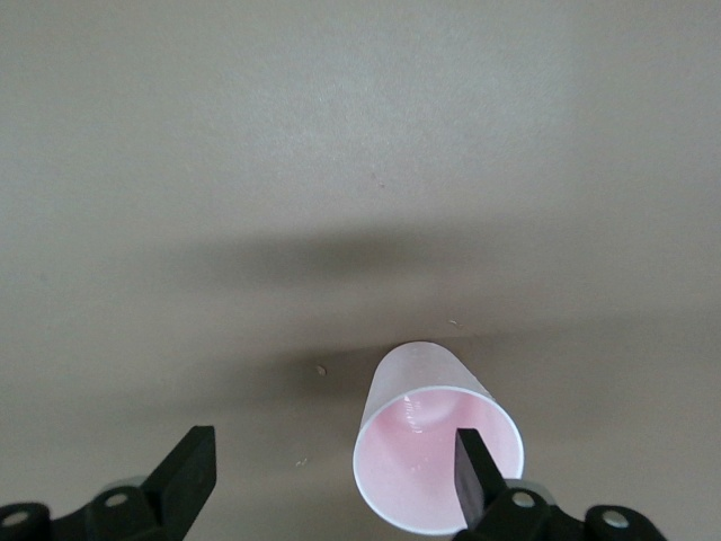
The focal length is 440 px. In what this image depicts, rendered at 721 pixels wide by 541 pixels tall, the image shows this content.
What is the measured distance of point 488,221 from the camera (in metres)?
0.254

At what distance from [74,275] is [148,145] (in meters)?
0.090

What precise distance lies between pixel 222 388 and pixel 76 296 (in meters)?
0.103

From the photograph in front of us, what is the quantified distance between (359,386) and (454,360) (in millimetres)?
63

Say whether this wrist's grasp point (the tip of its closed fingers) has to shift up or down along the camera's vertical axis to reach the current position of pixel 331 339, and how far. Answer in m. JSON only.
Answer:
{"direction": "up", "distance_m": 0.023}

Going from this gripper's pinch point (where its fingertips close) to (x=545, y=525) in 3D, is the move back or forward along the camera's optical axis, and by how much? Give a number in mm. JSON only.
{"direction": "back", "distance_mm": 65}

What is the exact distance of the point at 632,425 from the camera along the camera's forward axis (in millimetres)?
281

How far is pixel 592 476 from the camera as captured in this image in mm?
288

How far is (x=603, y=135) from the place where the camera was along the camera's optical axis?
0.244 metres

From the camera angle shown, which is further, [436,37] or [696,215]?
[696,215]

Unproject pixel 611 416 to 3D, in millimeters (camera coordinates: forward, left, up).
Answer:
(279, -160, -91)

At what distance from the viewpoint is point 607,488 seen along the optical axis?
29.0 centimetres

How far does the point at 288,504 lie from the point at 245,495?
1.18 inches

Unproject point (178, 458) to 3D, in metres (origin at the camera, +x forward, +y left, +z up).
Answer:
(0.127, 0.054, -0.054)

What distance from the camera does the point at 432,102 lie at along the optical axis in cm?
24.0

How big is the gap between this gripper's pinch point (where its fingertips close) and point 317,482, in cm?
14.6

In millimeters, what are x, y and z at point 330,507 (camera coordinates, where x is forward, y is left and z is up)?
(291, 22, -156)

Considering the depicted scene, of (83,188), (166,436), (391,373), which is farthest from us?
(166,436)

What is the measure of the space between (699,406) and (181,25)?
384 millimetres

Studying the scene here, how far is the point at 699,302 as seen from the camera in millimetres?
264

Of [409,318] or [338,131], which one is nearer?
[338,131]

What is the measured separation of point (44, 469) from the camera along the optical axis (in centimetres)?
28.4

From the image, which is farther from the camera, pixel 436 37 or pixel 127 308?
pixel 127 308

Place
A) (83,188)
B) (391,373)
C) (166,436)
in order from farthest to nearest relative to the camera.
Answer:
(166,436) → (83,188) → (391,373)

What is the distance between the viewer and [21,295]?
0.260m

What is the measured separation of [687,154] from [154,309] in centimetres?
32.4

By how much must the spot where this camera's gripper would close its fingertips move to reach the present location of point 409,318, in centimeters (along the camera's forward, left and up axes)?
(10.1, -3.8, 3.6)
